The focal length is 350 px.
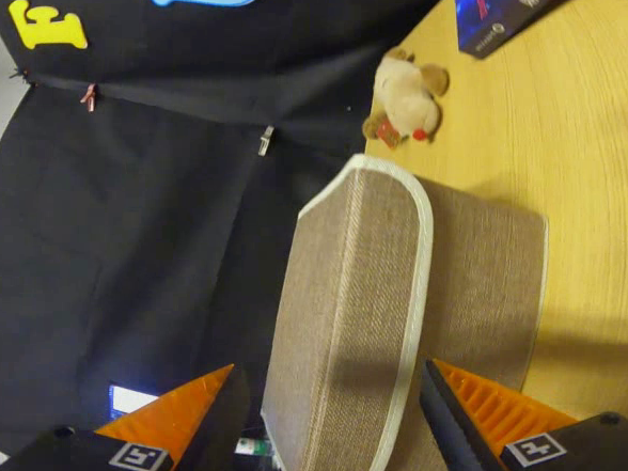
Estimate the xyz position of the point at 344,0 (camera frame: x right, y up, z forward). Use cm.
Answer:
(5.7, 59.9, 61.0)

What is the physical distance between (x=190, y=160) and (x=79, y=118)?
1.704 feet

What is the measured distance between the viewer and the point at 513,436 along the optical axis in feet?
0.243

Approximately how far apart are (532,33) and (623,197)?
0.836 feet

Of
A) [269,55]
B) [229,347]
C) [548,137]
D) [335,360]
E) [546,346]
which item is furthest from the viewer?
[229,347]

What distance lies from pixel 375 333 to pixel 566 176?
0.226 metres

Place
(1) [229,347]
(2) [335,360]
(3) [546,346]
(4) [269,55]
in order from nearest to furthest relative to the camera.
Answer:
(2) [335,360]
(3) [546,346]
(4) [269,55]
(1) [229,347]

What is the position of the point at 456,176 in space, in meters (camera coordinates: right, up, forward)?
(0.182, 0.087, 0.417)

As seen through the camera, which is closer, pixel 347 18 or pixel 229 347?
pixel 347 18

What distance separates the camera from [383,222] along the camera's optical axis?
204mm

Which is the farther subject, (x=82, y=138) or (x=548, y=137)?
(x=82, y=138)

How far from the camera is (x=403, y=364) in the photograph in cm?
19.6

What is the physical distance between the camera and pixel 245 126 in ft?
3.769

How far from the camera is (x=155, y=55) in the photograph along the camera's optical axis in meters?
0.866

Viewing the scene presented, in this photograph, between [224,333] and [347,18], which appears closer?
[347,18]

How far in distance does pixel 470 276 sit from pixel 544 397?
146 mm

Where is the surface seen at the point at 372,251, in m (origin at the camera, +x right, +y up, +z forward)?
(0.034, -0.011, 0.201)

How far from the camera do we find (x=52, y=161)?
962 millimetres

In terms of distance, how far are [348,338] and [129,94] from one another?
50.47 inches

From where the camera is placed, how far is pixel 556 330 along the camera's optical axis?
0.224m

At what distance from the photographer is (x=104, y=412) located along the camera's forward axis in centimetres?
80.5

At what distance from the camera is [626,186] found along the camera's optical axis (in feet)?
0.589

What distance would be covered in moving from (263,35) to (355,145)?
1.725 ft
